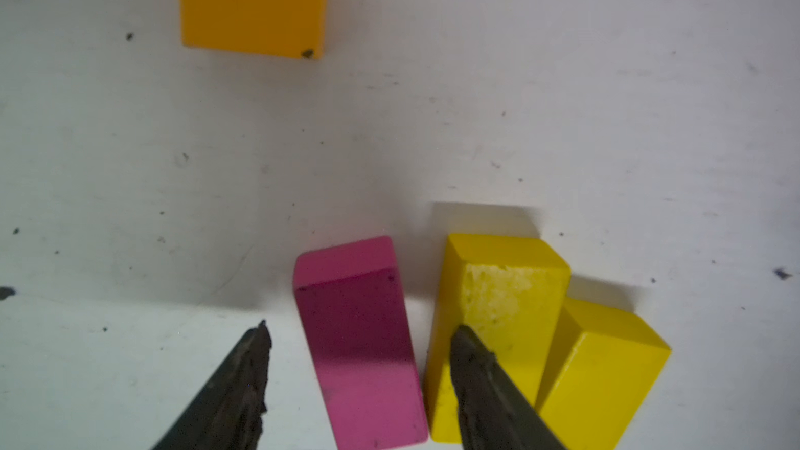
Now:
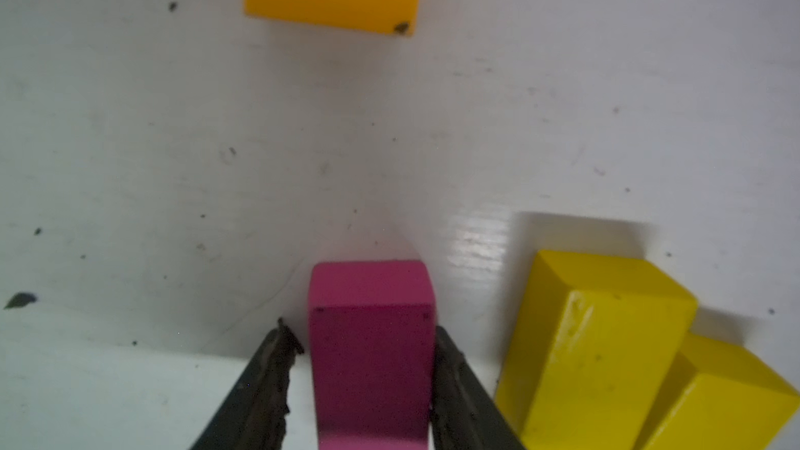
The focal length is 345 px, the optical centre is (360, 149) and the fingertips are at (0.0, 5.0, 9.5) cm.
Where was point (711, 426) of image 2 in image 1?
[599, 377]
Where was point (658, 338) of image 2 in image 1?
[542, 302]
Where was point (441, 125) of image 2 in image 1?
[360, 130]
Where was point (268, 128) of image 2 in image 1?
[214, 136]
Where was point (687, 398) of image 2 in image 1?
[576, 353]
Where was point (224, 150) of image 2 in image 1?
[178, 156]
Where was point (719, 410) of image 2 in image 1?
[603, 362]
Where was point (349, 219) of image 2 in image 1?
[288, 211]
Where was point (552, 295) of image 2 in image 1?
[456, 269]
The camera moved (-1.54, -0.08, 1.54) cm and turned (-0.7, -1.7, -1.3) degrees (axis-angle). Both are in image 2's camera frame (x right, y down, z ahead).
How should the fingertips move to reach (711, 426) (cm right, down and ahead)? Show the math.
Match in image 1: (599, 377)
Lens distortion: small
With the camera's turn undone = (599, 377) rotated by (0.7, 1.7, 1.3) degrees = (607, 381)
Shift in x = 607 - 711 = -104 px
Pixels from centre = 607 - 360 = 247 px
Depth = (focal length × move right - pixels from centre × move ahead) / shift = (345 × (-1.54) - 247 × 1.54) / (-104) = (-531.3 - 380.38) / (-104) = -911.68 / (-104) = 8.8 cm
Right of the camera ≈ 9.0 cm
Down from the camera ≈ 6.6 cm
Offset = (right, down, depth) - fingertips = (9.0, 6.6, 8.8) - (0.0, 5.0, 9.5) = (9.0, 1.6, -0.7) cm
Between the fingers? no
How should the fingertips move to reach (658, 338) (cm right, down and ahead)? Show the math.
Match in image 1: (542, 302)
Lens distortion: small
With the camera's turn undone = (542, 302) rotated by (0.7, 1.7, 1.3) degrees = (551, 304)
Shift in x = 551 - 658 = -107 px
Pixels from centre = 551 - 360 = 191 px
Depth = (focal length × move right - pixels from centre × move ahead) / shift = (345 × (-1.54) - 191 × 1.54) / (-107) = (-531.3 - 294.14) / (-107) = -825.44 / (-107) = 7.7 cm
Right of the camera ≈ 6.7 cm
Down from the camera ≈ 4.0 cm
Offset = (right, down, depth) - fingertips = (6.7, 4.0, 7.7) - (0.0, 5.0, 9.5) = (6.7, -1.0, -1.8) cm
Between the fingers? no
